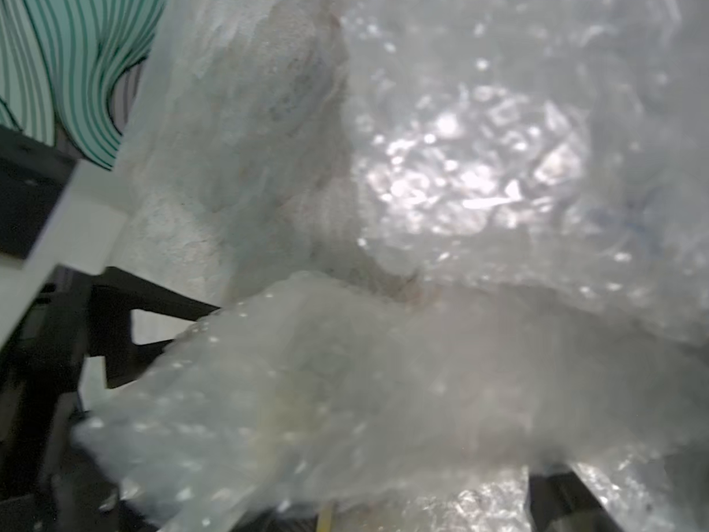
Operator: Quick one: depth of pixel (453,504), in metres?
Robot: About 0.15m.
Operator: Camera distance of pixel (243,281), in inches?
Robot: Maybe 11in.
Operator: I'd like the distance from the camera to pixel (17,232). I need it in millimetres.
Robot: Estimated at 156mm.
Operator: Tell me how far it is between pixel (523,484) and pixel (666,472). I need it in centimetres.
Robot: About 4cm, straight-line.
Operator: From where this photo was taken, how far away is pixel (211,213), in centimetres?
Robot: About 32cm from the camera.
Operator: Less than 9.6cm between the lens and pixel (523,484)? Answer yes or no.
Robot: no
